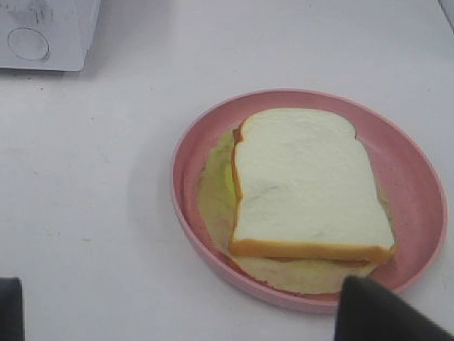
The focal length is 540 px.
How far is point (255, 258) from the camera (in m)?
0.381
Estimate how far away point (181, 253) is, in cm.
41.5
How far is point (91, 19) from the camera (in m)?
0.543
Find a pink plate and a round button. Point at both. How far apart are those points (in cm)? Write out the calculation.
Pink plate: pixel (407, 179), depth ≈ 45.2 cm
Round button: pixel (27, 44), depth ≈ 49.5 cm
Offset across the image ≈ 34.8 cm
Depth offset = 49.5 - 45.2 = 4.3 cm
Total distance = √(offset across the image² + depth offset²) = √(34.8² + 4.3²) = 35.1 cm
